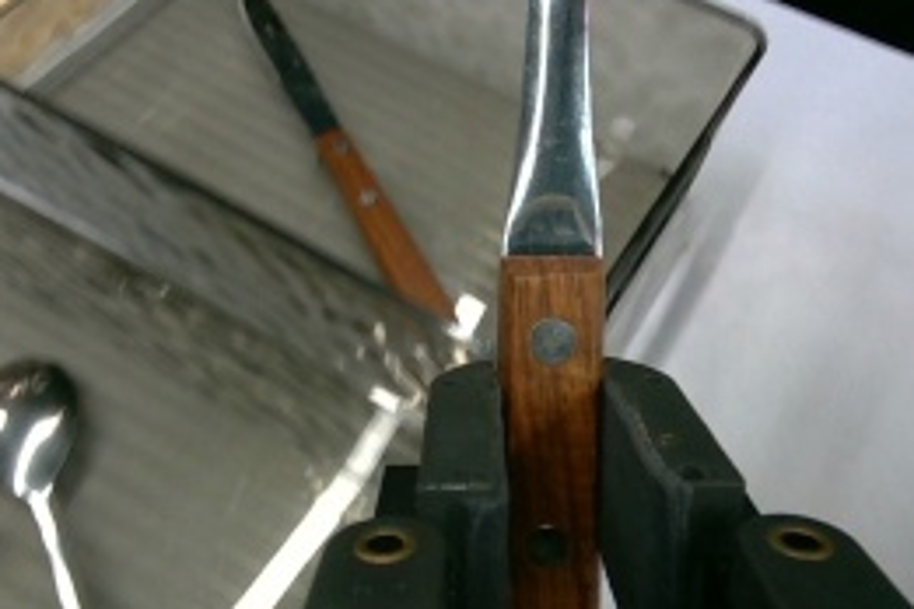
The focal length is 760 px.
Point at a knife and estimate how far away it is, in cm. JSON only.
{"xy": [551, 309], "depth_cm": 9.2}
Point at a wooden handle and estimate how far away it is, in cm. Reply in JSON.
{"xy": [404, 264], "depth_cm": 27.7}
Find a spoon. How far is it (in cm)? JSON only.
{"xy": [15, 414], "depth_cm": 24.4}
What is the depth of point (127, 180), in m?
0.219
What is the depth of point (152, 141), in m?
0.304
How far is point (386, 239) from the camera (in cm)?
27.9
